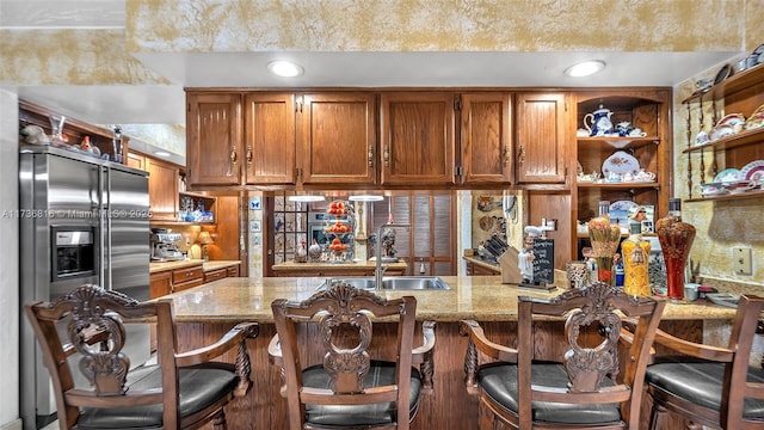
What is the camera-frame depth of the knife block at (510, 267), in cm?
225.5
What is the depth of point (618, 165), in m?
2.488
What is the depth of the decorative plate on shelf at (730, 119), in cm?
185.7
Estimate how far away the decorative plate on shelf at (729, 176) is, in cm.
181.1
